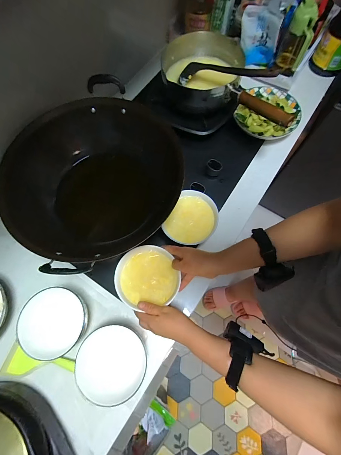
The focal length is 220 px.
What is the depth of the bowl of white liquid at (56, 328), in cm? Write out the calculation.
Endpoints: (52, 286), (52, 360)
Real span ≈ 16.5 cm
Span in the image = 360 - 286 = 74 px
Depth = focal length * real span / span in the image = 220 * 16.5 / 74 = 49.1 cm
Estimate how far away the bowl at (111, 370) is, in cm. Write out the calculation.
Endpoints: (110, 325), (110, 407)
Real span ≈ 17.8 cm
Span in the image = 407 - 325 = 82 px
Depth = focal length * real span / span in the image = 220 * 17.8 / 82 = 47.8 cm
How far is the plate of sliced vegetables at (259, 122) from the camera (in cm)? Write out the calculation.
Endpoints: (233, 112), (301, 112)
Real span ≈ 21.1 cm
Span in the image = 301 - 233 = 68 px
Depth = focal length * real span / span in the image = 220 * 21.1 / 68 = 68.3 cm
